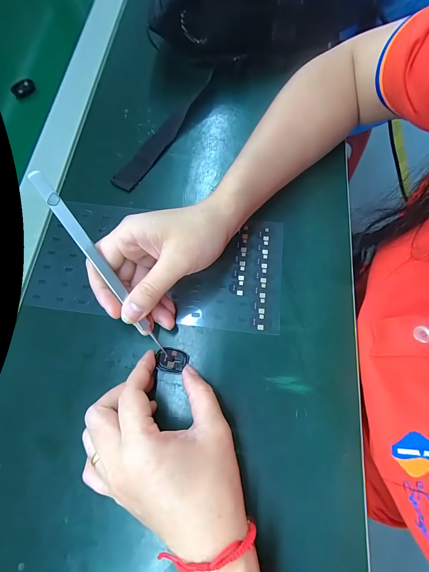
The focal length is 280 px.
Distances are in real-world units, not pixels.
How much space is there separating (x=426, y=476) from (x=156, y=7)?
46.3cm

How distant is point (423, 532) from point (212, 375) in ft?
0.520

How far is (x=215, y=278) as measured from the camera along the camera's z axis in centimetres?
26.5

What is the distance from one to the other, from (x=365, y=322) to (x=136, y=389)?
195mm

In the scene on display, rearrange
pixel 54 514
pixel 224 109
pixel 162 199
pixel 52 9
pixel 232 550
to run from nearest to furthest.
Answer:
pixel 232 550 → pixel 54 514 → pixel 162 199 → pixel 224 109 → pixel 52 9

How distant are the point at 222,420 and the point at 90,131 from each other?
0.326 m

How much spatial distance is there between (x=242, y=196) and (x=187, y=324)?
119 mm

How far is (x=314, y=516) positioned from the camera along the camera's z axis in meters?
0.213

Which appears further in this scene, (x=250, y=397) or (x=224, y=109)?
(x=224, y=109)

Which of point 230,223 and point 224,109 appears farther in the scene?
point 224,109

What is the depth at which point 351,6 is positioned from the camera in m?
0.349

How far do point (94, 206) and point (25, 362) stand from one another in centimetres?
15.9

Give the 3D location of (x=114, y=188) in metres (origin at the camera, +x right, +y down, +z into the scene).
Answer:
(-0.106, -0.103, 0.299)

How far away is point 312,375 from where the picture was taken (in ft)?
0.773

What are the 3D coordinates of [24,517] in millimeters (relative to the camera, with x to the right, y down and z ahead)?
(-138, 169, 208)

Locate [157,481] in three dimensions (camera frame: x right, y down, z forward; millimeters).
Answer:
(-32, 109, 158)

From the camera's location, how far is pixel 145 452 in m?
0.163

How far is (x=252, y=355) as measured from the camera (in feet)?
0.799

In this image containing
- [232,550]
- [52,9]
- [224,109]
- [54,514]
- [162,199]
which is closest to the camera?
[232,550]

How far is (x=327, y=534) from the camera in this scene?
0.686 ft

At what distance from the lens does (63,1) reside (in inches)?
39.05

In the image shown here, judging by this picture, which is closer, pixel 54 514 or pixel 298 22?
pixel 54 514

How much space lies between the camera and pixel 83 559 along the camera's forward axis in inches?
7.76
